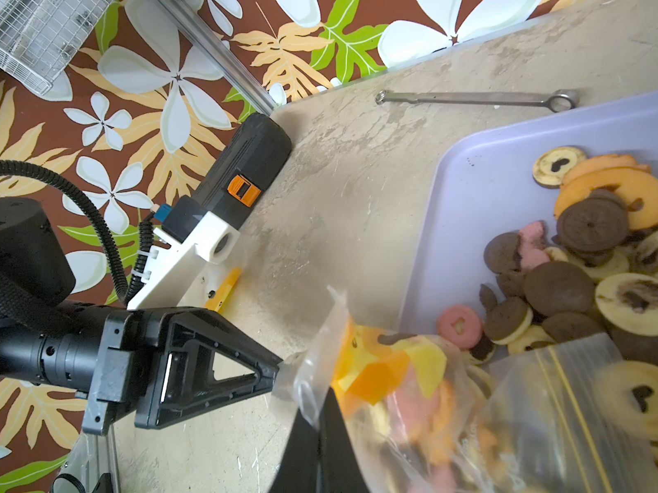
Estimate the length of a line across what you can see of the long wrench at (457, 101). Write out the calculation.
Actual size ~ 23.6 cm
Edge pixels: (375, 101), (577, 101)
Apparent size = 577 - 375 = 202 px
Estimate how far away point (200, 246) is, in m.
0.204
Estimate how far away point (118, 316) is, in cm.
16.6
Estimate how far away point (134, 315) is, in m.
0.174
